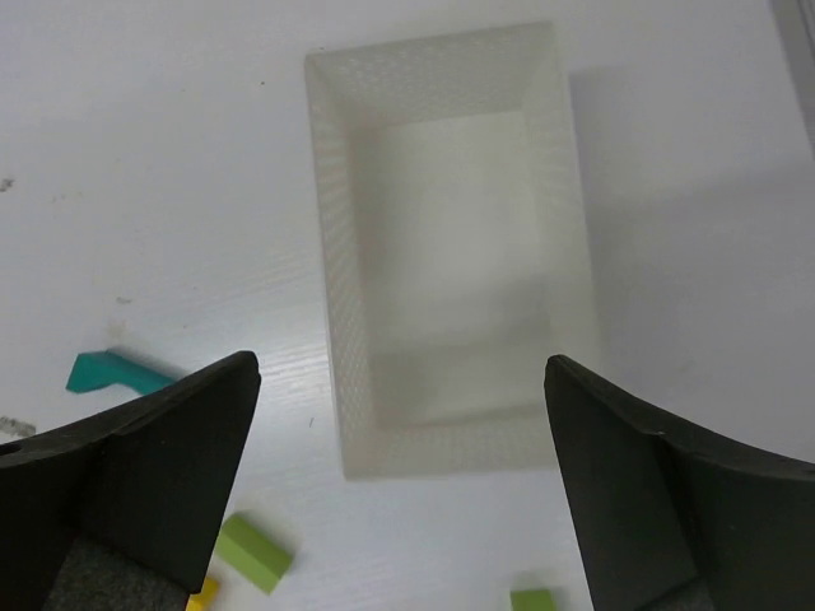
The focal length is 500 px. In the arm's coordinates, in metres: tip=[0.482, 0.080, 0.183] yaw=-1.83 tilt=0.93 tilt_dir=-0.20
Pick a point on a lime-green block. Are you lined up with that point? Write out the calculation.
Lime-green block: pixel (242, 546)
Spot straight below the gripper: (432, 346)
Offset right in the image ≈ -0.113 m
Offset up in the image ≈ -0.123 m
Image right, in the arm's axes = (cos(yaw), sin(yaw)) = (cos(-1.83), sin(-1.83)) = (-0.256, -0.967)
Image up, in the arm's axes = (-sin(yaw), cos(yaw)) = (0.967, -0.256)
Move = offset right * image right + offset up * image up = -0.113 * (-0.256, -0.967) + (-0.123) * (0.967, -0.256) = (-0.090, 0.141) m
Target = tip + move = (0.482, 0.080) + (-0.090, 0.141) = (0.392, 0.221) m
Length of the move = sqrt((-0.090)^2 + 0.141^2) = 0.167 m
Lined up (within 0.02 m)? 0.167 >= 0.02, so no
